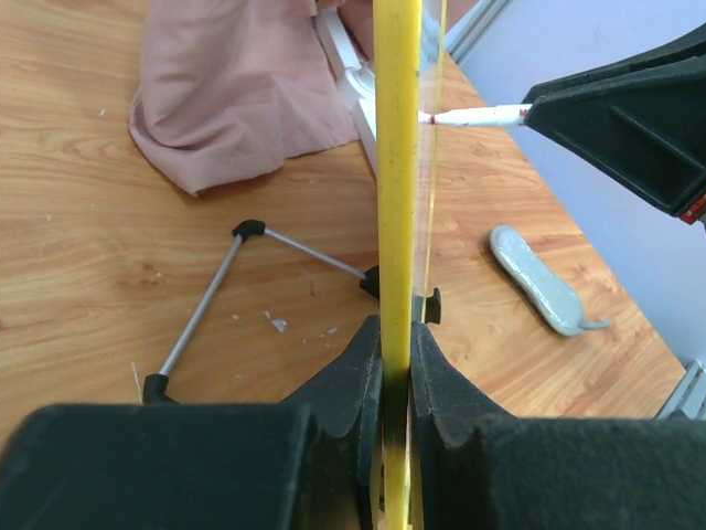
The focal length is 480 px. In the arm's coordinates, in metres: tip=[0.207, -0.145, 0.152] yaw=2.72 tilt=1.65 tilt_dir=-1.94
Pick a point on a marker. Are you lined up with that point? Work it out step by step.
Marker: at (504, 115)
Spot straight below the gripper: (225, 482)
Gap right in the image ~ 0.029 m
Gap up in the image ~ 0.111 m
Image right, in the arm's axes = (cos(yaw), sin(yaw)) = (cos(2.72), sin(2.72)) = (-0.912, 0.409)
Image up, in the arm's axes = (-sin(yaw), cos(yaw)) = (-0.409, -0.912)
Move = gap right * image right + gap up * image up = 0.029 * (-0.912, 0.409) + 0.111 * (-0.409, -0.912) = (-0.072, -0.089) m
Target = tip + move = (0.207, -0.145) + (-0.072, -0.089) = (0.135, -0.234) m
Distance to move = sqrt((-0.072)**2 + (-0.089)**2) = 0.114 m
Lined up (within 0.02 m)? 0.114 >= 0.02, so no
